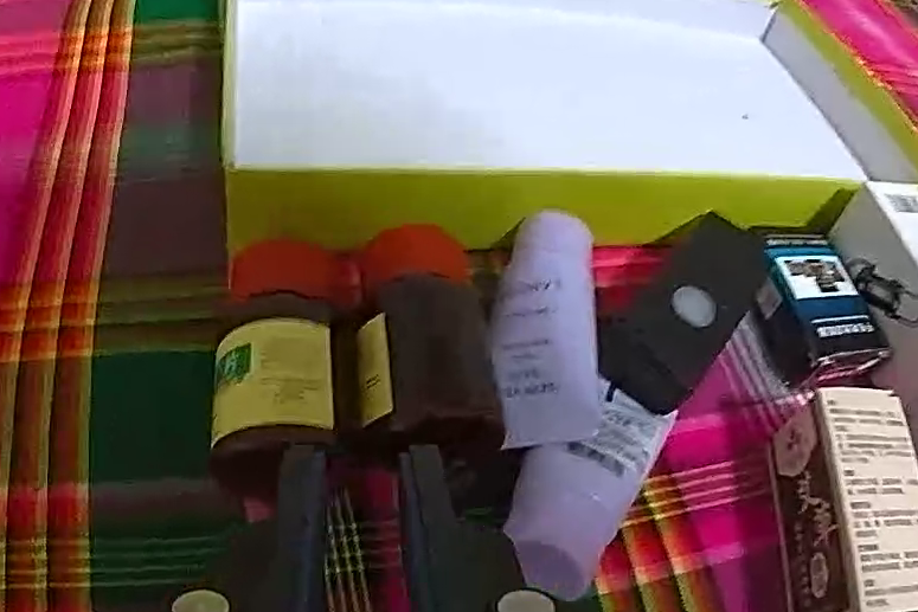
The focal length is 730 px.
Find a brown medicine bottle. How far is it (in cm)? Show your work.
Pixel: (275, 378)
Endpoints: (215, 367), (334, 371)
Size in the image = sqrt((334 - 215)^2 + (371 - 367)^2) = 119 px
True size ≈ 2.7 cm
Distance from the camera = focal length * true size / size in the image = 730 * 2.7 / 119 = 16.6 cm
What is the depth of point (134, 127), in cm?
24.3
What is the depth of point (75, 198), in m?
0.22
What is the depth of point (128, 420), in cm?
17.2
